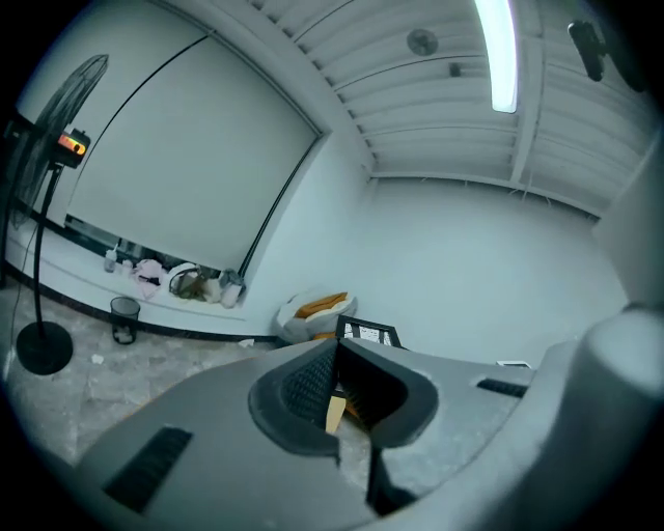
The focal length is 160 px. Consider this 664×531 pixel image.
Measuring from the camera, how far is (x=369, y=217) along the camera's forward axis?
2.115 m

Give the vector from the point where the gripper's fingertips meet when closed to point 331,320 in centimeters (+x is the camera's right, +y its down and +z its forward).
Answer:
(-4.5, 44.1, 118.5)

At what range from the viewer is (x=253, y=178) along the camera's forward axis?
1295 mm

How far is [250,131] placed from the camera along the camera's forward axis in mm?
1087

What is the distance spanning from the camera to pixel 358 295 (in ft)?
6.091

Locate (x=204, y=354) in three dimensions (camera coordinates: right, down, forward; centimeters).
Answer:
(-108.1, 75.1, 96.1)

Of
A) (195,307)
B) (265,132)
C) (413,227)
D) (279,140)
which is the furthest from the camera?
(413,227)

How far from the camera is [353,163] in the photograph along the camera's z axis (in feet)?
6.270

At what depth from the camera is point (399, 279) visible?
5.447 ft

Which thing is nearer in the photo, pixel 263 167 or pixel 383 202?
pixel 263 167

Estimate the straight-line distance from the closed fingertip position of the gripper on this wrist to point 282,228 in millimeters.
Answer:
1496

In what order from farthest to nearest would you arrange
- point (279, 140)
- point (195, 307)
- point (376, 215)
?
1. point (376, 215)
2. point (279, 140)
3. point (195, 307)

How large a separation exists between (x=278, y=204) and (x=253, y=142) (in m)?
0.665

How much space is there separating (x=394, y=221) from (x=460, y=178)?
38.95 inches

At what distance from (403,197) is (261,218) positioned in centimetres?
177.8

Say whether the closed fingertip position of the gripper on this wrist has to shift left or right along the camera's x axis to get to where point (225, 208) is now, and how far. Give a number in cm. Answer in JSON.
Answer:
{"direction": "left", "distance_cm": 99.7}

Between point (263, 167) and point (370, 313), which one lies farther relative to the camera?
point (370, 313)

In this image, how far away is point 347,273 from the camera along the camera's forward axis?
202.8 centimetres

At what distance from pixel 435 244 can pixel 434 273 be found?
334 mm

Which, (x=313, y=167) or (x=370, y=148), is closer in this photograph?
(x=313, y=167)

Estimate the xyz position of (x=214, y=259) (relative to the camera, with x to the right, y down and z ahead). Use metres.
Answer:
(-1.133, -0.034, 1.248)

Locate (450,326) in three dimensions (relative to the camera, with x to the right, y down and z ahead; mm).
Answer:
(1109, 607, 1255)

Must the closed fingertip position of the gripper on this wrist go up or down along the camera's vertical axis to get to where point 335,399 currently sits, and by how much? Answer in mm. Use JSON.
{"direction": "down", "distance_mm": 642}

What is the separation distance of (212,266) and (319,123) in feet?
6.352

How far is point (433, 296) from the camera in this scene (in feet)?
4.694

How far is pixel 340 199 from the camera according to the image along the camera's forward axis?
6.330 feet

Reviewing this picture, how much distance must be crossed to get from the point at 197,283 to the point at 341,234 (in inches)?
68.02
